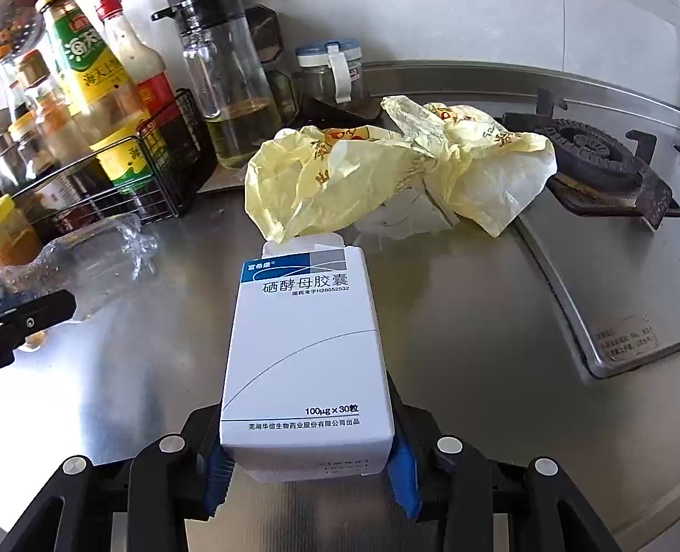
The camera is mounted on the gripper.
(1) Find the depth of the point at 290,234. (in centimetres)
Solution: 16.2
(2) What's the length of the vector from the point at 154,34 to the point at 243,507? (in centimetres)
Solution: 46.9
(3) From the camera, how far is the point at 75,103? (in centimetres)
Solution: 20.0
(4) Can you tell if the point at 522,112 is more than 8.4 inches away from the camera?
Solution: Yes
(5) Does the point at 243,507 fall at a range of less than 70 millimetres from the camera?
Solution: No
